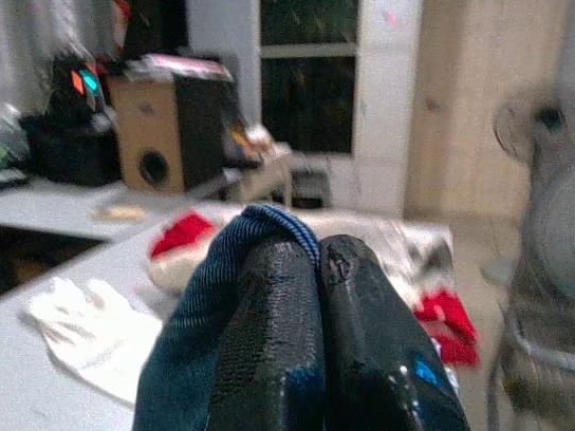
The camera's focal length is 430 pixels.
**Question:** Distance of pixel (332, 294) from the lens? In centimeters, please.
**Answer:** 7.3

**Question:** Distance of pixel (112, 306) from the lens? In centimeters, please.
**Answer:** 61.2

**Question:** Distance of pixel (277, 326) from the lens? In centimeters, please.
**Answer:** 6.2

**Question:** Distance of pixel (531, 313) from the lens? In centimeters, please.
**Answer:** 85.4

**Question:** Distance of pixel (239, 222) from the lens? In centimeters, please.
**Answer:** 9.6

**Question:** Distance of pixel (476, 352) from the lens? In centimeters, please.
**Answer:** 56.9

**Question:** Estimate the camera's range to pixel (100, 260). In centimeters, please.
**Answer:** 81.9

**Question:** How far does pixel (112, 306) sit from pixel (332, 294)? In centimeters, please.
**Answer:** 61.1

